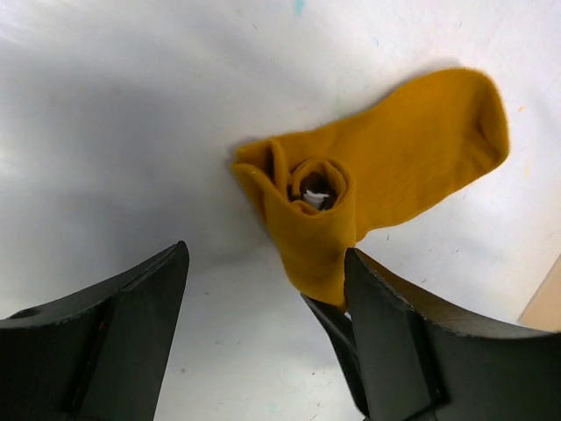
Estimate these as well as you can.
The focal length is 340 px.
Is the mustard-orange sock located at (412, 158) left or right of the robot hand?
right

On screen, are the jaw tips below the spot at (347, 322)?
no

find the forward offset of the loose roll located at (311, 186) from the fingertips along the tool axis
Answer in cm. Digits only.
4.0

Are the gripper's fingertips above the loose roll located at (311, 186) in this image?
no

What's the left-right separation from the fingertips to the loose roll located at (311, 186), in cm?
right: 2.2

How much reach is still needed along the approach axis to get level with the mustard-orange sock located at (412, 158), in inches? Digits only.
3.0

